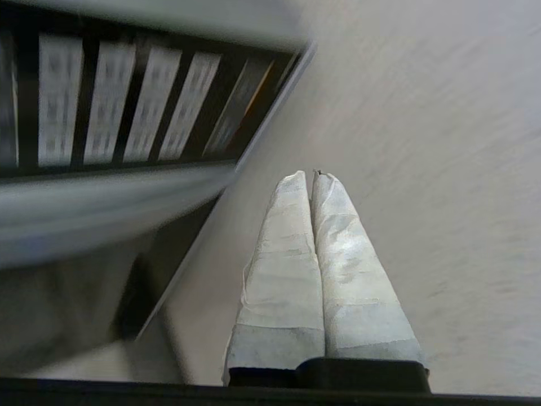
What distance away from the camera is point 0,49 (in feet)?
0.393

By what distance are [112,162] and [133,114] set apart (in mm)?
33

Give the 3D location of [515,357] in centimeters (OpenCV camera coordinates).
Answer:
(12.3, 7.8, 17.8)

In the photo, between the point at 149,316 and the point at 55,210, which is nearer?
the point at 55,210

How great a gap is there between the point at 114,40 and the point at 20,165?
71mm

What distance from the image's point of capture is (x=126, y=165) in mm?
204

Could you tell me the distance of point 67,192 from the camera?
0.189 metres

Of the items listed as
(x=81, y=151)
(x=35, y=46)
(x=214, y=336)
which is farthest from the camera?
(x=214, y=336)

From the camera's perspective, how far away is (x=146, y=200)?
0.735ft

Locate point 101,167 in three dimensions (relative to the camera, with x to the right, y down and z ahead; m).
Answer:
(-0.092, -0.019, 0.195)

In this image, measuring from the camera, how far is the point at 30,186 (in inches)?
6.92

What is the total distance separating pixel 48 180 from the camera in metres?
0.179

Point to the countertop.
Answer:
(474, 198)

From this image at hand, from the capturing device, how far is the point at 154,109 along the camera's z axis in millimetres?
186

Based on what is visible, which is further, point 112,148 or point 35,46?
point 112,148

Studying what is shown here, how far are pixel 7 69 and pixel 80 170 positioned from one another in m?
0.070

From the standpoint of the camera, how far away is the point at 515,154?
162 mm

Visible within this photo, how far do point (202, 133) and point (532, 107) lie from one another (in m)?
0.170
